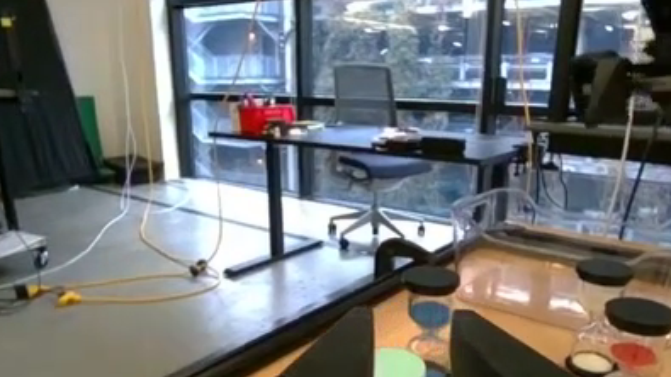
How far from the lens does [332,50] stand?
4.208 meters

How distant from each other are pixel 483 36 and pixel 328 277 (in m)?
1.839

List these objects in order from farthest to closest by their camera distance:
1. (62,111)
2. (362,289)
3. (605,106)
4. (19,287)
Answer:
1. (62,111)
2. (19,287)
3. (362,289)
4. (605,106)

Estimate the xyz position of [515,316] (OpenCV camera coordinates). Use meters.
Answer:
(0.197, 0.140, 0.582)

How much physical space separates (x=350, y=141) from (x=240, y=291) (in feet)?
3.292

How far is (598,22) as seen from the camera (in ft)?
10.086

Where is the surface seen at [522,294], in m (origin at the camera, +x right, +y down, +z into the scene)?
(0.202, 0.115, 0.576)

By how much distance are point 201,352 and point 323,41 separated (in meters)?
2.719

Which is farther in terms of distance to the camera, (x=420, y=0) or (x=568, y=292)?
(x=420, y=0)

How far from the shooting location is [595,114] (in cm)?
44.2

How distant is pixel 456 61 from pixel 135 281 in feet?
7.920

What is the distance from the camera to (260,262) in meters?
3.180

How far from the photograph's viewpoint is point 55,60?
15.917 ft

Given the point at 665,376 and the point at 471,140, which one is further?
the point at 471,140

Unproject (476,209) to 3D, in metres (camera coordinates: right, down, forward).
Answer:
(0.180, 0.028, 0.692)

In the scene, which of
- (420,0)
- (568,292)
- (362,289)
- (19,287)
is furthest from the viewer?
(420,0)

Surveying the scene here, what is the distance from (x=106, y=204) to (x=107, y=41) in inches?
59.48

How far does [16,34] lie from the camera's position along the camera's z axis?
2.885 meters

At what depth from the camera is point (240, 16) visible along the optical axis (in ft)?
15.144

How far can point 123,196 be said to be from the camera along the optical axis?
4807 millimetres

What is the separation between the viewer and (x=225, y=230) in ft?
12.619

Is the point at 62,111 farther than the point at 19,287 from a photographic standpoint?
Yes

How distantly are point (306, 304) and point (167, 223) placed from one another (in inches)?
68.00
